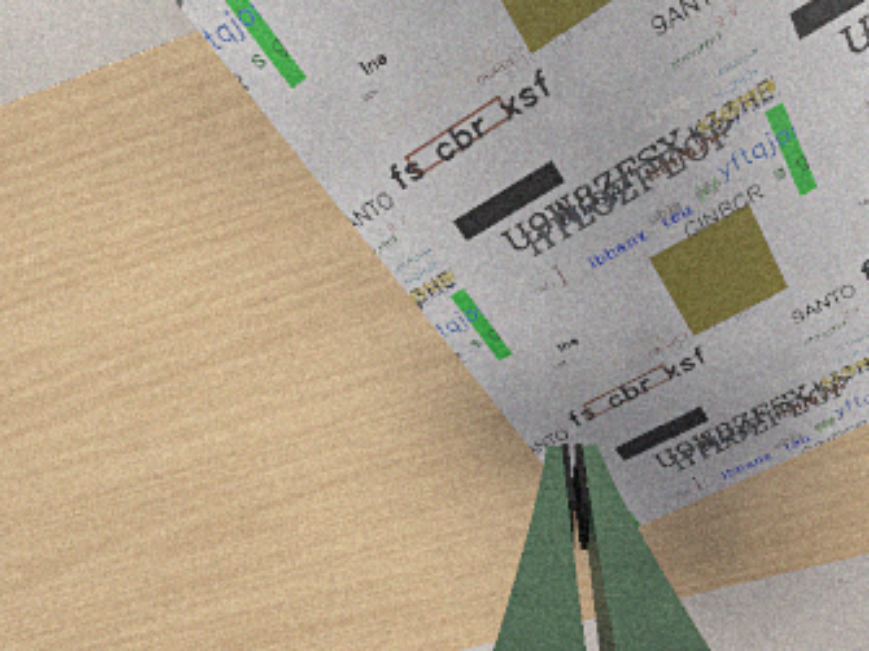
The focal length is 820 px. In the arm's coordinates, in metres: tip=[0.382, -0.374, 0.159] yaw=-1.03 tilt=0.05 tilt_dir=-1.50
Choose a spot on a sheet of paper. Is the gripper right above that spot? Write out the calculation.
Sheet of paper: at (701, 138)
Spot straight below the gripper: (524, 209)
Gap right in the image ≈ 0.048 m
Gap up in the image ≈ 0.017 m
Image right, in the arm's axes = (cos(yaw), sin(yaw)) = (cos(-1.03), sin(-1.03)) = (0.515, -0.857)
Image up, in the arm's axes = (-sin(yaw), cos(yaw)) = (0.857, 0.515)
Move = gap right × image right + gap up × image up = 0.048 × (0.515, -0.857) + 0.017 × (0.857, 0.515) = (0.039, -0.032) m
Goal = tip + move = (0.382, -0.374) + (0.039, -0.032) = (0.421, -0.406) m
Length of the move = √(0.039² + (-0.032)²) = 0.050 m
Lined up (within 0.02 m)? 0.050 ≥ 0.02, so no
